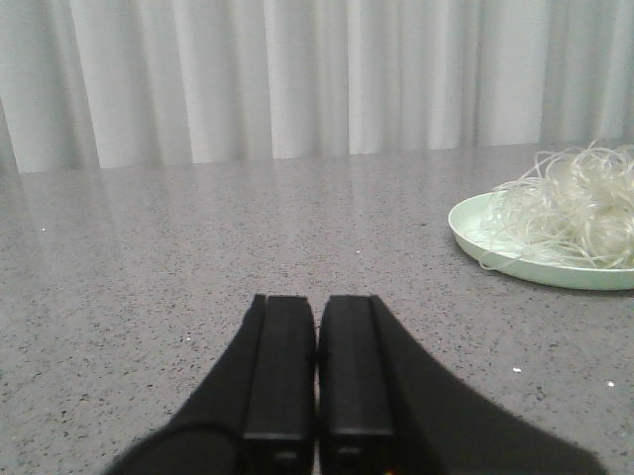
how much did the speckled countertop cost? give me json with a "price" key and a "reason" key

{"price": null, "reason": "can't tell the price from a photo"}

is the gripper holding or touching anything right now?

nothing that i can see

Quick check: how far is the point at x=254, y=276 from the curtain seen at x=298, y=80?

about 457 mm

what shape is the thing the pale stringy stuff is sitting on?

it looks round and shallow, though the right side is cut off by the frame.

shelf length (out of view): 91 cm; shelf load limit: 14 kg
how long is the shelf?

91 cm

